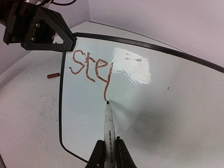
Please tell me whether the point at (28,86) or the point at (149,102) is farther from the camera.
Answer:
The point at (28,86) is farther.
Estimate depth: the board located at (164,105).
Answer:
Somewhere near 12.2cm.
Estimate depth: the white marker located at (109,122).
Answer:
Around 10.6cm.
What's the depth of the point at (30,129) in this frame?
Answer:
The point at (30,129) sits about 25.3cm away.
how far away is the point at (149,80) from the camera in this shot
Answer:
12.0cm.
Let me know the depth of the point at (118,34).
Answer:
I'd say 55.1cm.
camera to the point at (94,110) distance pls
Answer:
The depth is 15.3cm.
